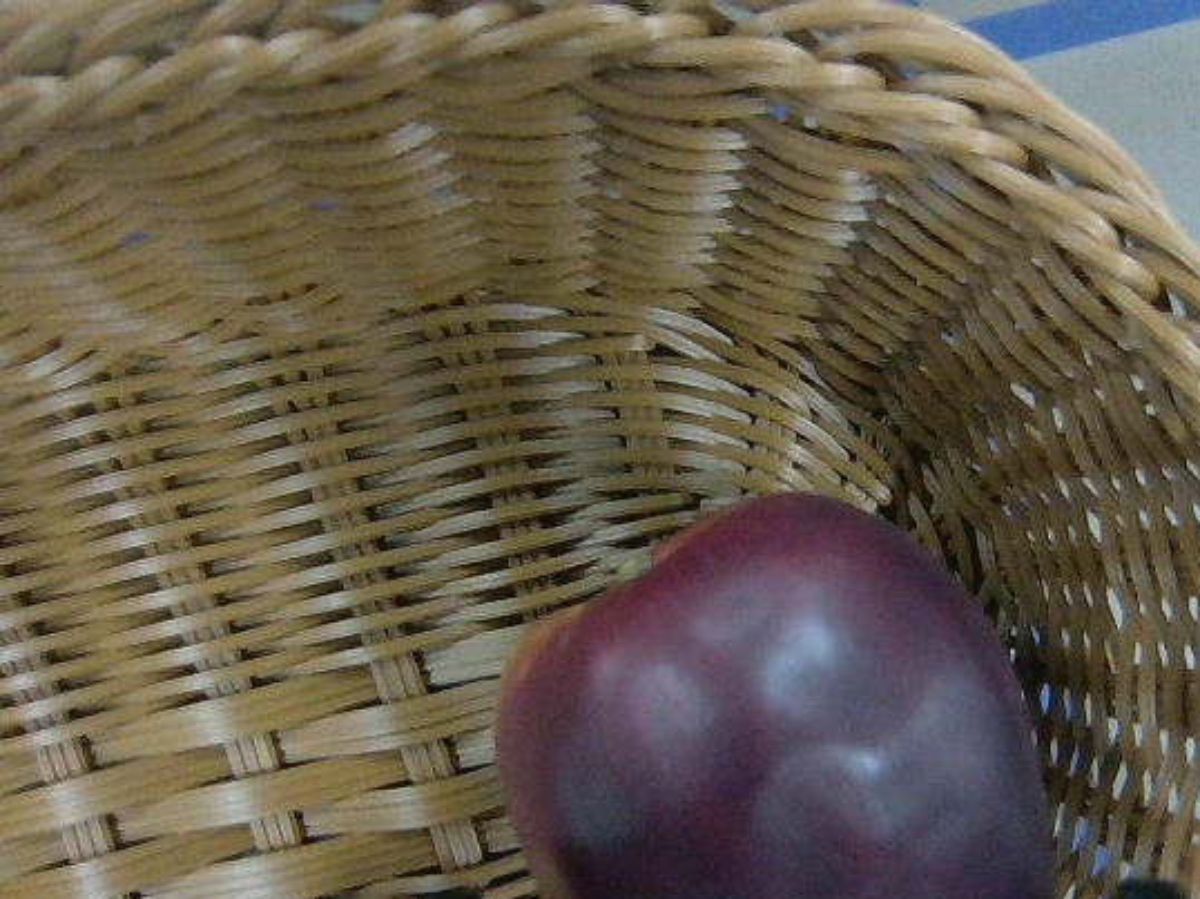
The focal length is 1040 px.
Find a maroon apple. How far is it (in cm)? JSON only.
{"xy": [770, 768], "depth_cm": 14.1}
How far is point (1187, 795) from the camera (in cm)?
18.6
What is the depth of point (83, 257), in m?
0.166
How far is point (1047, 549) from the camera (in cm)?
20.2
